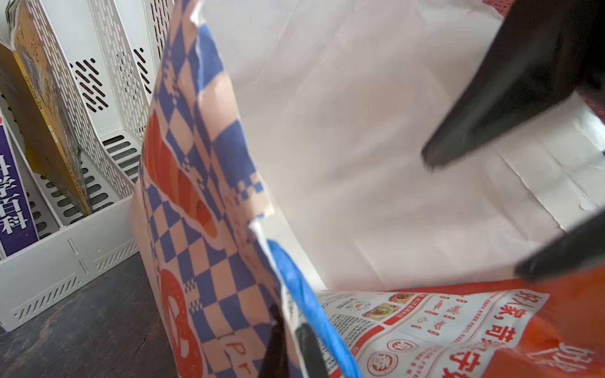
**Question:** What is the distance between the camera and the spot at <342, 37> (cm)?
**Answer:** The depth is 20.0cm.

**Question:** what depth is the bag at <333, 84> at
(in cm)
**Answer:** Roughly 22.6cm from the viewpoint.

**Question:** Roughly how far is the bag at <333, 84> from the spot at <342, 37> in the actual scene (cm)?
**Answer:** 3.4cm

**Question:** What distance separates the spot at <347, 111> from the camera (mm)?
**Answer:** 238mm, roughly.

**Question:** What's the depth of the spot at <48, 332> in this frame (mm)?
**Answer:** Close to 329mm.

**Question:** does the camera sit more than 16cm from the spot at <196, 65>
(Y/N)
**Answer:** N

